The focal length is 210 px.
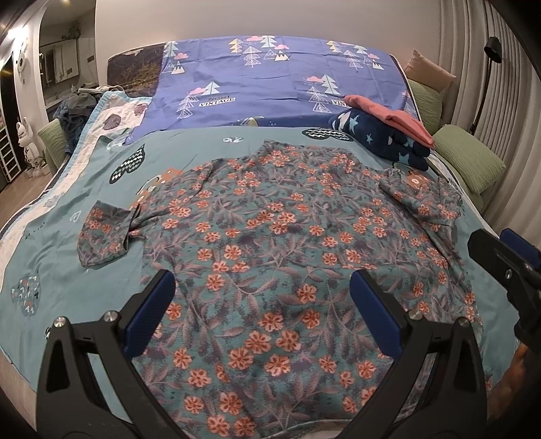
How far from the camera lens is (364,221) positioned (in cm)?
26.1

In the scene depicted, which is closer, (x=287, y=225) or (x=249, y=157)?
(x=287, y=225)

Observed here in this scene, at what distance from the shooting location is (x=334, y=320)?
16.2cm

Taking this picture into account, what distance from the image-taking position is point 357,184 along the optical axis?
33.3 centimetres

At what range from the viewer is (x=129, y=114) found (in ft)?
2.686

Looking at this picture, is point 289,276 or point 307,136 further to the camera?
point 307,136

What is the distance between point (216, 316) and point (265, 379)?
6.8 centimetres

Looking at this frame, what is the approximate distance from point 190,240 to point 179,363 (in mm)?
140

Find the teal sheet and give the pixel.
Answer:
[61,243]

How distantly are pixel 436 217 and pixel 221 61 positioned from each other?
119.7 cm

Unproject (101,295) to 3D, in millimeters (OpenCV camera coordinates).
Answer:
(-205, 105, 192)

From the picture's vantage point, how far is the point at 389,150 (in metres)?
0.406

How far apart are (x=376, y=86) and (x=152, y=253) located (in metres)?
1.266

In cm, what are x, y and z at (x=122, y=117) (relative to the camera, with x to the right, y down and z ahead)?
(-70.0, -48.6, 79.1)

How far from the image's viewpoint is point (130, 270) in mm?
212

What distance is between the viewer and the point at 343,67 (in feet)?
2.931

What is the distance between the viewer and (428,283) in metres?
0.176
